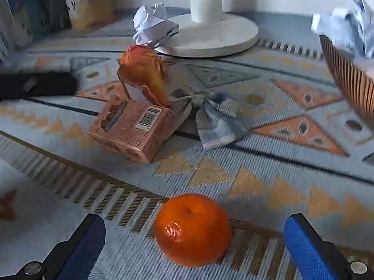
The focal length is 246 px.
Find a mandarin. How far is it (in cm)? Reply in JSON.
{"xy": [192, 229], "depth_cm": 11.2}
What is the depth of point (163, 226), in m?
0.116
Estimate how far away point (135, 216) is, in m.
0.150
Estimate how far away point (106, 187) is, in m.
0.167
